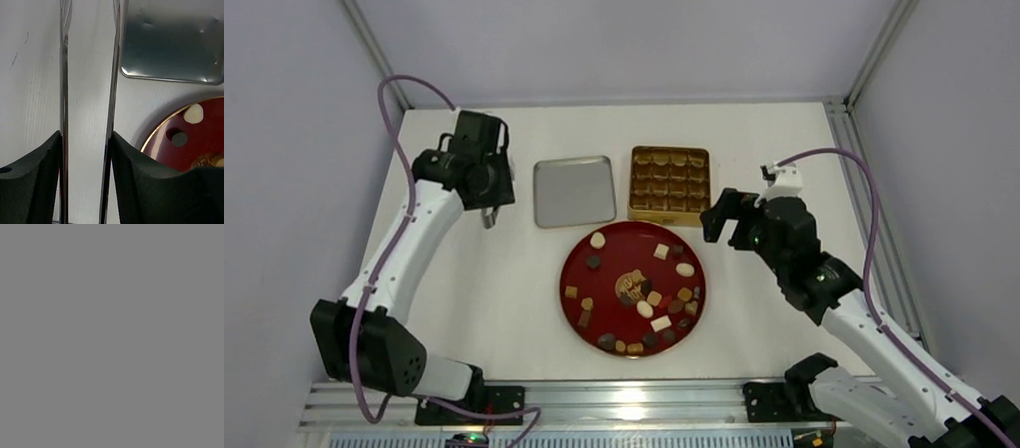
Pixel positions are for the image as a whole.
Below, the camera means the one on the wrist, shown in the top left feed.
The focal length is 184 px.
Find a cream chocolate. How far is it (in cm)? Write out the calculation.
Position in the image: (194, 113)
Edge pixels: (186, 121), (202, 108)
Span in the image = sqrt((202 - 186)^2 + (121 - 108)^2) = 21 px
Real span ≈ 3.4 cm
Depth = focal length * real span / span in the image = 184 * 3.4 / 21 = 29.8 cm
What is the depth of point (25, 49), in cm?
30.5
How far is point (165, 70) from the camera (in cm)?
31.2
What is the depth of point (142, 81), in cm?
31.7
